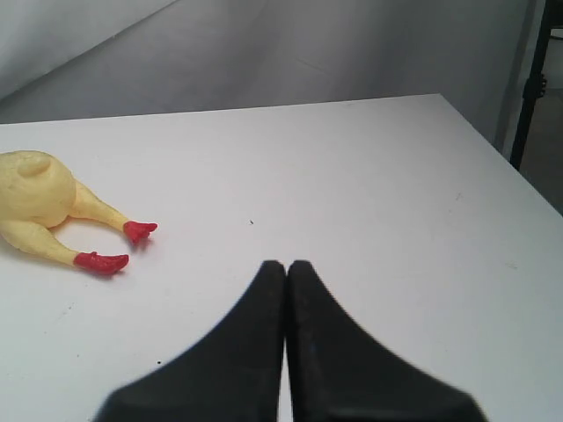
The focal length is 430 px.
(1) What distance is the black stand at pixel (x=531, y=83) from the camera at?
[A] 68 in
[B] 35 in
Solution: [B] 35 in
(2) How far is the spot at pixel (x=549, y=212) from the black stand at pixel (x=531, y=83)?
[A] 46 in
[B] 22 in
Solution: [B] 22 in
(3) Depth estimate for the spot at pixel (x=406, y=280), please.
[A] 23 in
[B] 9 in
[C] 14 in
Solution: [C] 14 in
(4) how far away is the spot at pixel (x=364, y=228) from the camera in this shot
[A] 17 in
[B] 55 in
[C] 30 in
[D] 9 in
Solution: [A] 17 in
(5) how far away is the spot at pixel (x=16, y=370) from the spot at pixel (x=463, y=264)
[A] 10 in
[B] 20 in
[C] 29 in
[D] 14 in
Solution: [D] 14 in
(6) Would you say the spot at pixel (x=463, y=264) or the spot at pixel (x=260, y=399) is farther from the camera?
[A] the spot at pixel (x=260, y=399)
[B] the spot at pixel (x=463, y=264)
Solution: [B] the spot at pixel (x=463, y=264)
